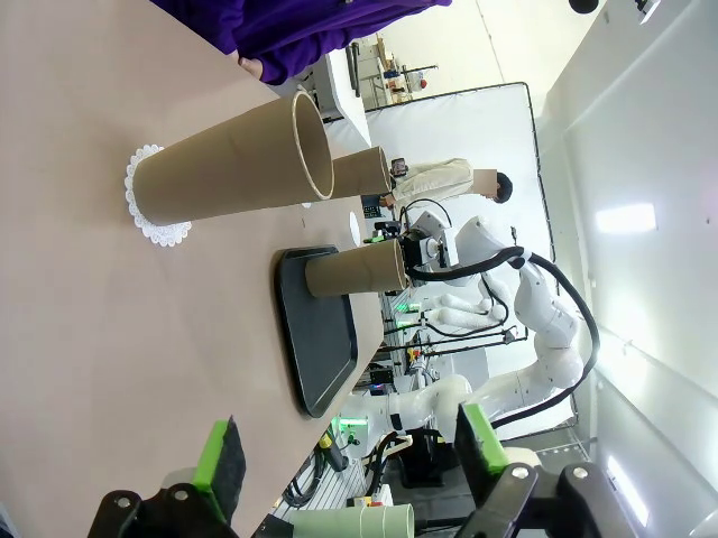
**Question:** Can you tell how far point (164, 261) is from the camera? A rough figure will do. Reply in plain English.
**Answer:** 34 centimeters from the camera.

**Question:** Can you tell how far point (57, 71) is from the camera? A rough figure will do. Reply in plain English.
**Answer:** 22 centimeters from the camera.

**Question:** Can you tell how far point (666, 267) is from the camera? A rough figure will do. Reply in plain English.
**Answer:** 209 centimeters from the camera.

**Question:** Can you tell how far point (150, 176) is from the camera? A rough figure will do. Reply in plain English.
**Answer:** 30 centimeters from the camera.

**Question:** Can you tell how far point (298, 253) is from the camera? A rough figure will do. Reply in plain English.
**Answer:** 64 centimeters from the camera.

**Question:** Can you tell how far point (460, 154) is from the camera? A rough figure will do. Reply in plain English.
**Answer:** 347 centimeters from the camera.

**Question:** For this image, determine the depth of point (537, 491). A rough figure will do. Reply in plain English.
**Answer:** Depth: 8 centimeters.

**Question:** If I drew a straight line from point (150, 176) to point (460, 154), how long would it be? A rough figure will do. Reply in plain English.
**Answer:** Somewhere around 352 centimeters.

